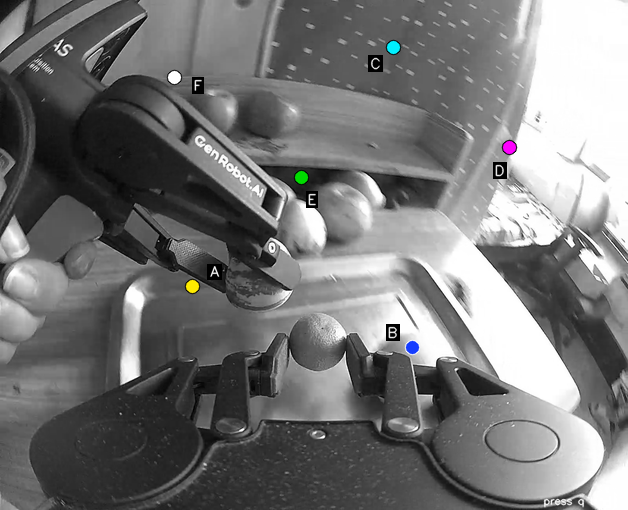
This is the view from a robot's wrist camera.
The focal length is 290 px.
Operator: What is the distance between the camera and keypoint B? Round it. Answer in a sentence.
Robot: The distance between the camera and keypoint B comes out to 7 inches.
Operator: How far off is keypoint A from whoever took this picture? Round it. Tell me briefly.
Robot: Keypoint A appears at a camera distance of 9 inches.
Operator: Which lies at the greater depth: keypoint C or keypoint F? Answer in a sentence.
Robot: Comparing keypoint C with keypoint F, the object at greater depth is keypoint C.
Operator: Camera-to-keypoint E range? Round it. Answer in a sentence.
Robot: The z-distance from the camera to keypoint E is 14 inches.
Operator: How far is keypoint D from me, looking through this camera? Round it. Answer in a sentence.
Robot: Keypoint D has a depth from the camera of 17 inches.
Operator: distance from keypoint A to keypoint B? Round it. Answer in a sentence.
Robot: Between keypoint A and keypoint B, the distance is 7 inches.
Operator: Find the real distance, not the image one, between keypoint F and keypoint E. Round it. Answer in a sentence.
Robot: A straight line from keypoint F to keypoint E would be 9 inches long.
